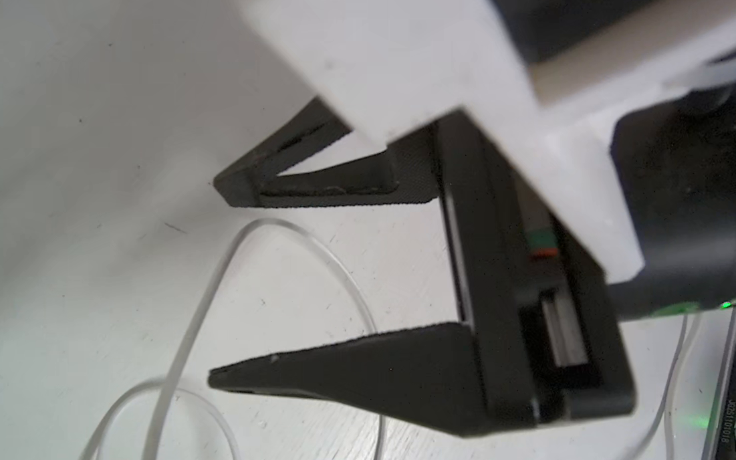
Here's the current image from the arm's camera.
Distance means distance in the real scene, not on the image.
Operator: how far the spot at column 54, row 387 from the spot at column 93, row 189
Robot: roughly 7 centimetres
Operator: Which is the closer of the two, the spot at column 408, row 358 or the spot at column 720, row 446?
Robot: the spot at column 408, row 358
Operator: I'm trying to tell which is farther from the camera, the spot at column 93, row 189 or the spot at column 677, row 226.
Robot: the spot at column 93, row 189
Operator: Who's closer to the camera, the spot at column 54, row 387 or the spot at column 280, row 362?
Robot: the spot at column 280, row 362
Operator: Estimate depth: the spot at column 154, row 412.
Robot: roughly 17 centimetres
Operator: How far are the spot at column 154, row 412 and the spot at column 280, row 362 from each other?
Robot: roughly 9 centimetres
